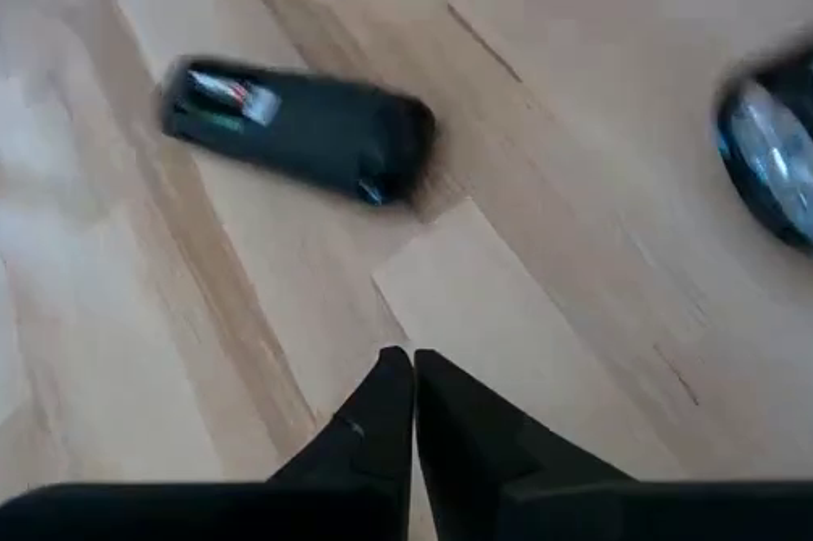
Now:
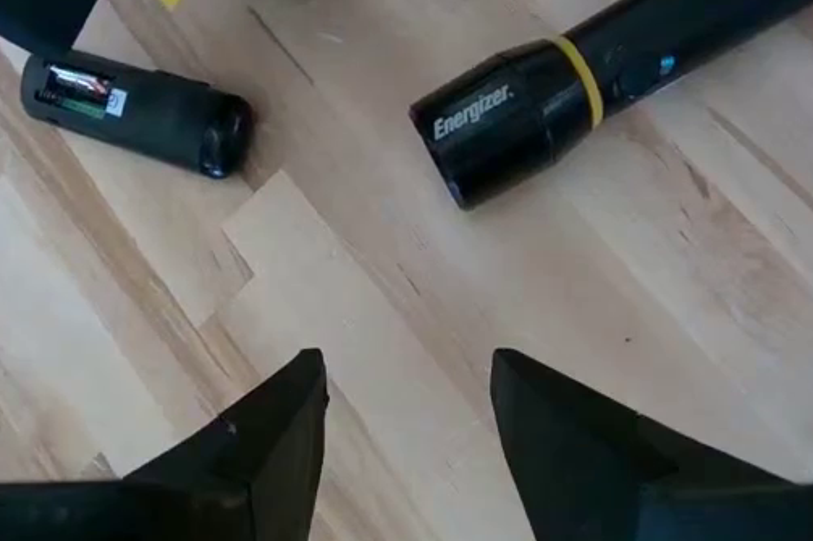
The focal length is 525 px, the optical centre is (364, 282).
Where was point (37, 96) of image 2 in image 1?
[174, 105]
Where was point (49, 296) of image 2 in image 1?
[138, 349]
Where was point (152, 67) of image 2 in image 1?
[309, 78]
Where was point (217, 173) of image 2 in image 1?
[376, 199]
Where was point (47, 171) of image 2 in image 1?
[168, 200]
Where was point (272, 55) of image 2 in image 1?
[466, 54]
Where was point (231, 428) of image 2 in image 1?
on the gripper
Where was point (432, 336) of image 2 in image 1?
hidden
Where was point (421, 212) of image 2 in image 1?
[702, 262]
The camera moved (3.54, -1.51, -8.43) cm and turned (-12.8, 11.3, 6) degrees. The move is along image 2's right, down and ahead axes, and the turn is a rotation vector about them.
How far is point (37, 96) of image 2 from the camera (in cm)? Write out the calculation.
Match in image 1: (174, 105)
Lens distortion: small
With the camera's turn undone = (174, 105) rotated by (12.8, -11.3, -6) degrees = (-15, -35)
Parallax in y = -35 - 96 = -131 px
Pixels from centre = -35 - 282 = -317 px
Depth = (focal length · move down - pixels from centre · move ahead) / parallax = (525 · (-1.51) - (-317) · (-8.43)) / (-131) = (-792.75 - 2672.31) / (-131) = -3465.06 / (-131) = 26.5 cm
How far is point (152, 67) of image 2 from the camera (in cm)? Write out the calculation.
Match in image 1: (309, 78)
Lens distortion: small
With the camera's turn undone = (309, 78) rotated by (12.8, -11.3, -6) degrees = (154, -73)
Parallax in y = -73 - 67 = -140 px
Pixels from centre = -73 - 282 = -355 px
Depth = (focal length · move down - pixels from centre · move ahead) / parallax = (525 · (-1.51) - (-355) · (-8.43)) / (-140) = (-792.75 - 2992.65) / (-140) = -3785.4 / (-140) = 27.0 cm
